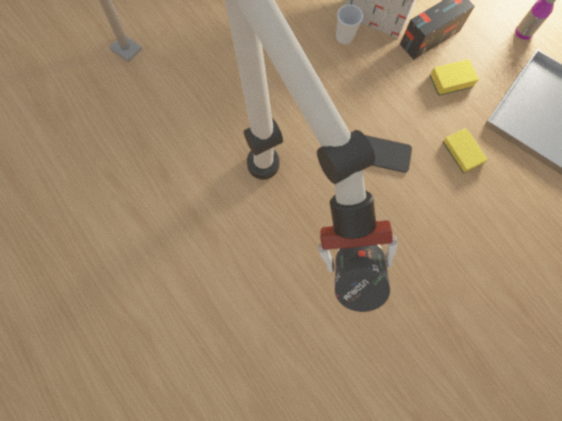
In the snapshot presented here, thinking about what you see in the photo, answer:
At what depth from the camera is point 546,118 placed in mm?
1228

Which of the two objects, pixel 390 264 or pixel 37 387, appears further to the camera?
pixel 37 387

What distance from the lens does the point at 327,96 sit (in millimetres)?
686

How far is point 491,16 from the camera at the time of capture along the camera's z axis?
132.6 centimetres

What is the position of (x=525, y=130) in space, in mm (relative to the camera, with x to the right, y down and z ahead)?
(631, -207, 1215)

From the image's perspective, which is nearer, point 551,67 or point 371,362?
point 371,362

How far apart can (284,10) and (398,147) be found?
504 millimetres

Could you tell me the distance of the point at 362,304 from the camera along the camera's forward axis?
2.534 feet

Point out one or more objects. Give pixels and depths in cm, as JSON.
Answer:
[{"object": "box", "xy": [435, 25], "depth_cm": 118.7}, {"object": "jar", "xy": [362, 278], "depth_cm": 74.7}]

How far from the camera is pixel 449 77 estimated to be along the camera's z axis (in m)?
1.217

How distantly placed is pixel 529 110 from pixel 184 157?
2.960ft

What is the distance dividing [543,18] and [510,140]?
1.102 feet

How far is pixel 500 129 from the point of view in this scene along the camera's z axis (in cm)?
119.1

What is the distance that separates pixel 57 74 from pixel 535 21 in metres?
1.255

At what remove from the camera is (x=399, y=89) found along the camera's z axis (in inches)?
48.87

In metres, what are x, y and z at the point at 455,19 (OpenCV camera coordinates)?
(0.446, -0.489, 1.205)

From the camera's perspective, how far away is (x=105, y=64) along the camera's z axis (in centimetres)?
123.2

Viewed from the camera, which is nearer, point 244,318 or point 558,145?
point 244,318
